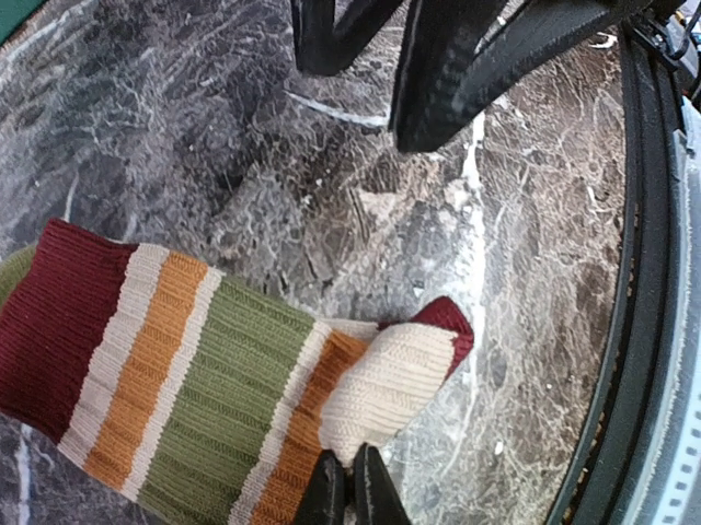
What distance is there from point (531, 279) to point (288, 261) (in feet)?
0.330

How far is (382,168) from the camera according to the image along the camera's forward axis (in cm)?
14.7

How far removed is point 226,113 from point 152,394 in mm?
111

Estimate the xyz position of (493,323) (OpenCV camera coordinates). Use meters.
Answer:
(0.060, 0.023, 0.138)

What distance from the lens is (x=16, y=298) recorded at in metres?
0.105

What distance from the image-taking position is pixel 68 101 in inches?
5.26

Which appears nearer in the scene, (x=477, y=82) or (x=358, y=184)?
(x=477, y=82)

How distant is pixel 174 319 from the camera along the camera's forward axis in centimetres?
10.9

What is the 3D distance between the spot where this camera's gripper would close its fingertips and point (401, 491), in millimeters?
46

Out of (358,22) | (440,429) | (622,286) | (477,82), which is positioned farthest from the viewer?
(622,286)

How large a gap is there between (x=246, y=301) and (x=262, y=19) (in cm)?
14.2

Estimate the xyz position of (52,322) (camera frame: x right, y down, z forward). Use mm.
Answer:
(-101, 20, 103)

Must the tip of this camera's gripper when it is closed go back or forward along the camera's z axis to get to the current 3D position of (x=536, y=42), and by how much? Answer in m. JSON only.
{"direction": "back", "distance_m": 0.027}

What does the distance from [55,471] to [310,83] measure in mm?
192

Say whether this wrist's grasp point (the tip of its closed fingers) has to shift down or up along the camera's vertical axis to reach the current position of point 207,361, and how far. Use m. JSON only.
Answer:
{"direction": "up", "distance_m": 0.022}

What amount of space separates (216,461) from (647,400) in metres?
0.203

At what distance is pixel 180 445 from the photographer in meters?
0.099

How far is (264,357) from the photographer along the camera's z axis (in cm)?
11.1

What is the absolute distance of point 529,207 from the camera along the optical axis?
6.08 inches

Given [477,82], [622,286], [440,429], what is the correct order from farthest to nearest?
[622,286] → [440,429] → [477,82]

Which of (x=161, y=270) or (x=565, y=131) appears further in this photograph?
(x=565, y=131)

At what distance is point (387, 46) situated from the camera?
165mm

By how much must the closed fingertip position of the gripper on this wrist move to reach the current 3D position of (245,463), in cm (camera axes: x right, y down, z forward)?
(-3.1, 0.8, 1.0)

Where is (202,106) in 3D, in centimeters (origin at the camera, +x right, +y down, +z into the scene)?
(-5.9, -6.6, 14.2)

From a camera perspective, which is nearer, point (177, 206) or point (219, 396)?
point (219, 396)

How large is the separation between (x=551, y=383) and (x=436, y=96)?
5.05 inches

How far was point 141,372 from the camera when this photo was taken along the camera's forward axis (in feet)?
0.340
